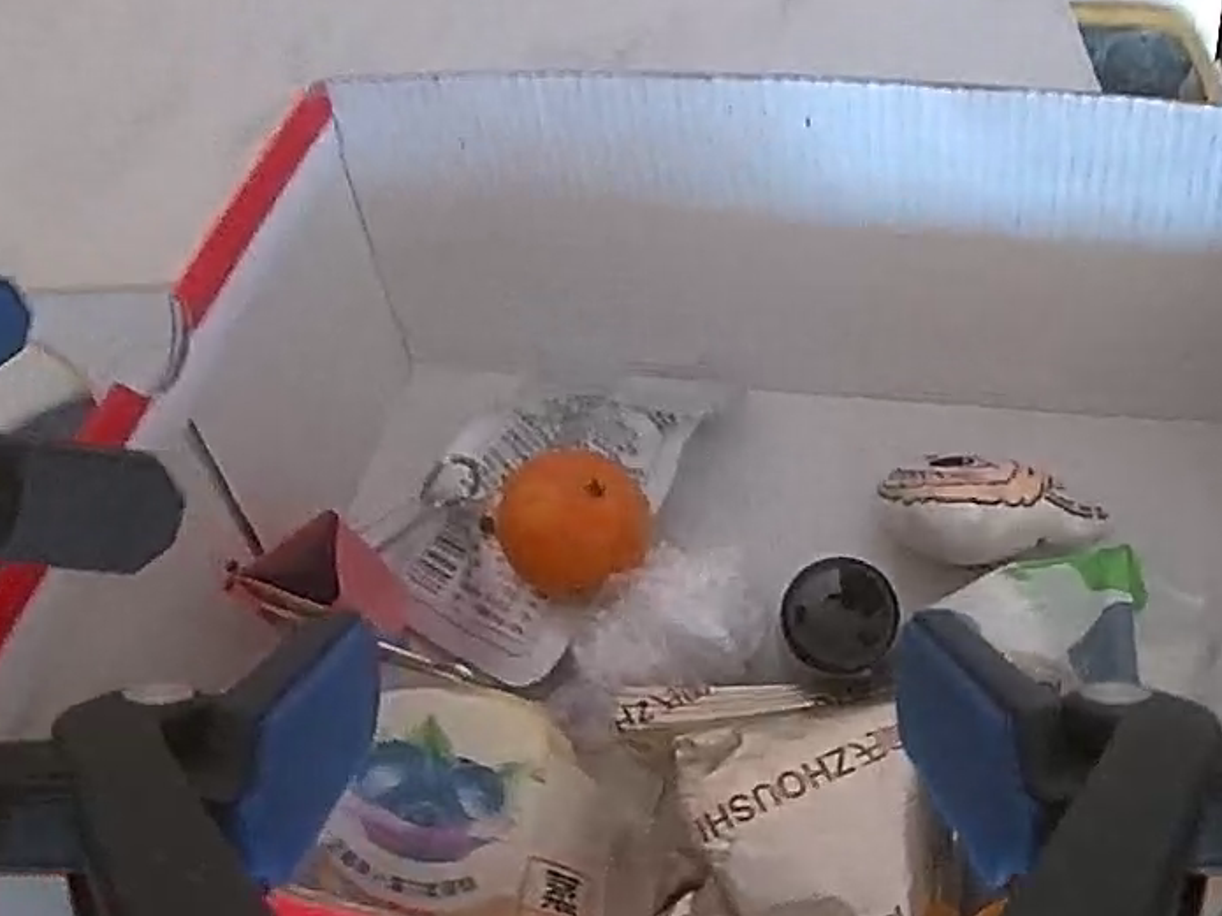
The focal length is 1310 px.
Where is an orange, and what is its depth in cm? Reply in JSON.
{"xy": [567, 523], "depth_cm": 30.6}
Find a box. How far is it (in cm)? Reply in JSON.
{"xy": [1192, 308], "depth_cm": 32.6}
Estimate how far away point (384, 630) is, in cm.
30.8
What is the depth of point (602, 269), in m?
0.370
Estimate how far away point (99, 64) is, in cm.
60.7
